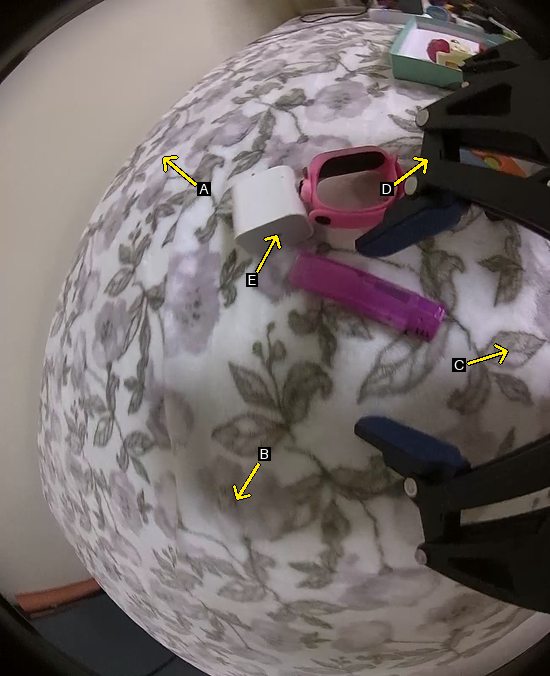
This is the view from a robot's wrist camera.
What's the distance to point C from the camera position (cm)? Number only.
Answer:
9.7
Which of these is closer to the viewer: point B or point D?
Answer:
point D
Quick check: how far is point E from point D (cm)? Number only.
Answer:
9.0
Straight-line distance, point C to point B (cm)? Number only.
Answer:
17.2
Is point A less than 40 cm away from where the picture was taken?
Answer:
Yes.
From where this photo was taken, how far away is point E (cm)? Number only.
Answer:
13.5
